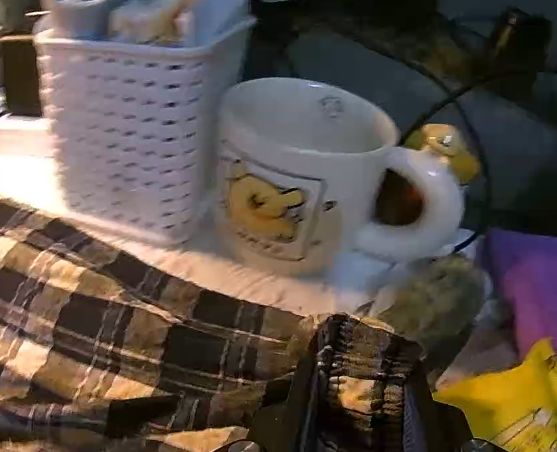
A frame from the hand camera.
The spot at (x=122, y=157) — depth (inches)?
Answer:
approx. 7.8 in
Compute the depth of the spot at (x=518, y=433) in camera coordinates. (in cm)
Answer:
approx. 10.5 cm
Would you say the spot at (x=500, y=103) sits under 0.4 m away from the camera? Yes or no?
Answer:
yes
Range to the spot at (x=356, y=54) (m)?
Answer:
approx. 0.267 m
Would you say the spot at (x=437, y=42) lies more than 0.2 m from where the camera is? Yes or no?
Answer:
yes
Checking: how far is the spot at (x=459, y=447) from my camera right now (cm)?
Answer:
approx. 7.0 cm
